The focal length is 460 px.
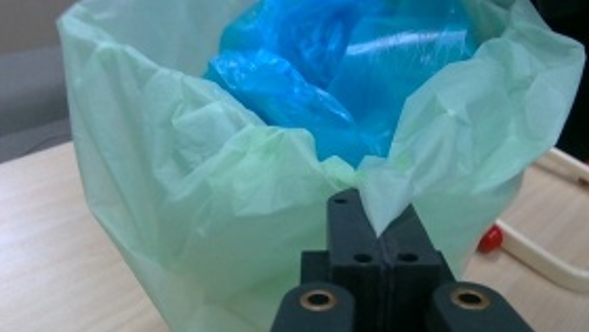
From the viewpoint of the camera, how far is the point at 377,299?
80mm

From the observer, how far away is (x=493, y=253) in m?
0.374

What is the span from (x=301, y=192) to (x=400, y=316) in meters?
0.055

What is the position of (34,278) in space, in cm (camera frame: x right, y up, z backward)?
(-18.5, -8.1, -33.4)

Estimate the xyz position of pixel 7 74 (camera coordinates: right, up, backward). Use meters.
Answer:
(-1.271, 0.402, -2.143)

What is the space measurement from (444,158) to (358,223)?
0.154 ft

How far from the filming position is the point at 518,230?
0.401 m

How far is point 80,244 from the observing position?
1.190 feet

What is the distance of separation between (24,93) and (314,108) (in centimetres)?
214.8

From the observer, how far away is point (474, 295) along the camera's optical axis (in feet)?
0.231

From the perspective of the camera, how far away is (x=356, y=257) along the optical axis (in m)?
0.083

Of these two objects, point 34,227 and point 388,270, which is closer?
point 388,270

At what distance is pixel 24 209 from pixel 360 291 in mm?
396

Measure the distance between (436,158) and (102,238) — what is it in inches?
12.38

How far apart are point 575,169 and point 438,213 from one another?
0.413 metres

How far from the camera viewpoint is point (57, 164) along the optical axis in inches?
17.80

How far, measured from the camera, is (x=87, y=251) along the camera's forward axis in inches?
14.07

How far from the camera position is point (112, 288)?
12.94 inches

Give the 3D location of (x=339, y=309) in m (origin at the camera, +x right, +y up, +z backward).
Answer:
(0.007, -0.022, -0.067)
